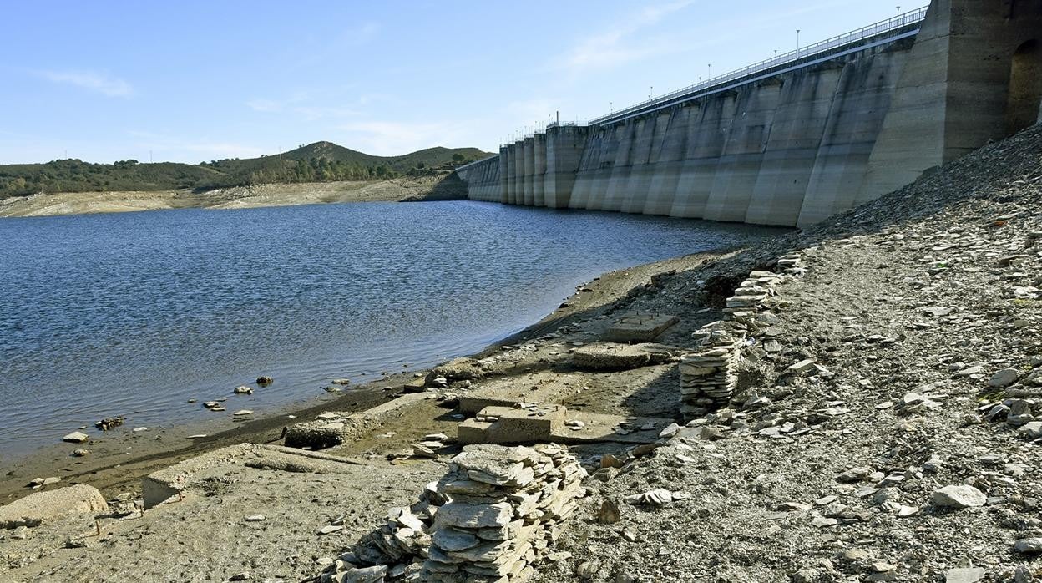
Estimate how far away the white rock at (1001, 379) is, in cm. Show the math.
Edge pixels: (987, 383), (1020, 374)
Physical size ≈ 34.8 cm
Apparent size = sqrt((1020 - 987)^2 + (383 - 374)^2) = 34 px
Focal length ≈ 760 px
Depth = focal length * physical size / apparent size = 760 * 34.8 / 34 = 777.9 cm
